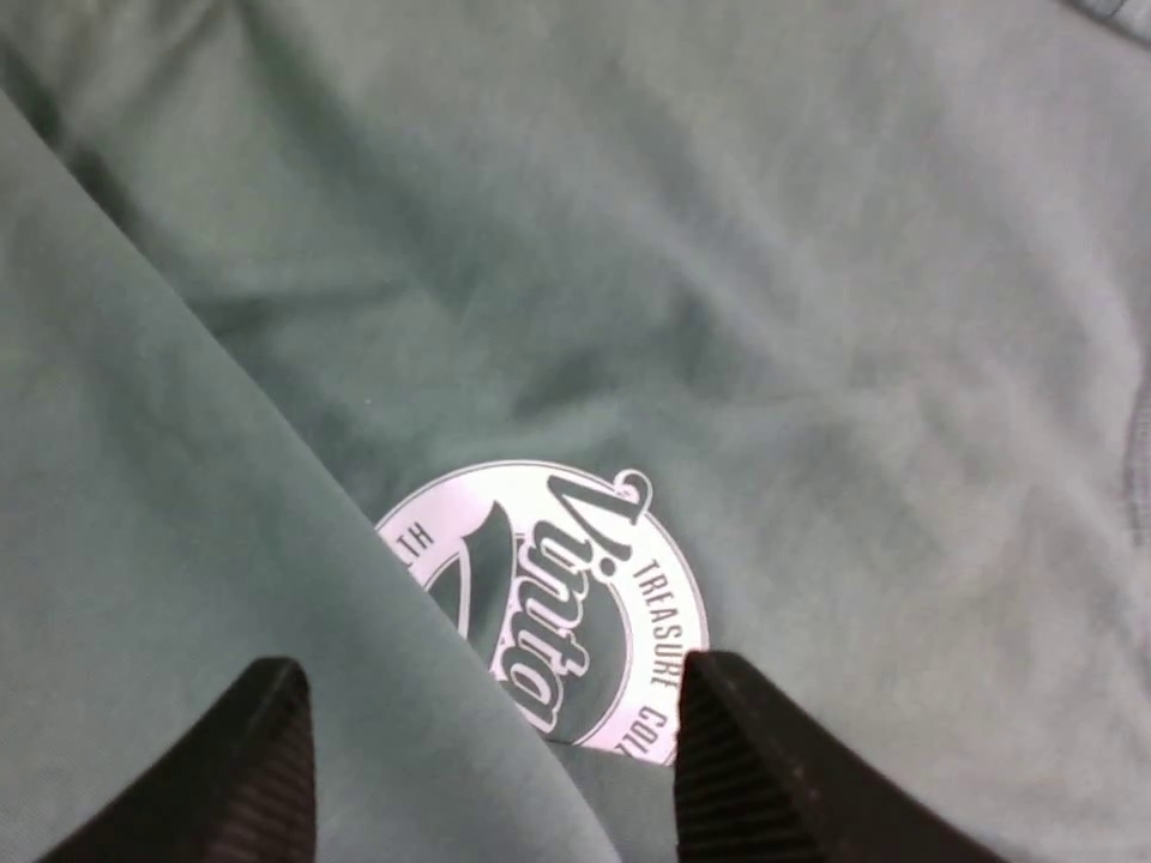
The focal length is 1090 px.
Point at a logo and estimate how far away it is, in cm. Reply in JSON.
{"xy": [532, 543], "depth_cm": 24.4}
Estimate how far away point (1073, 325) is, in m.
0.259
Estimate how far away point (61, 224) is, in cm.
24.0
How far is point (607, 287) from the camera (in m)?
0.250
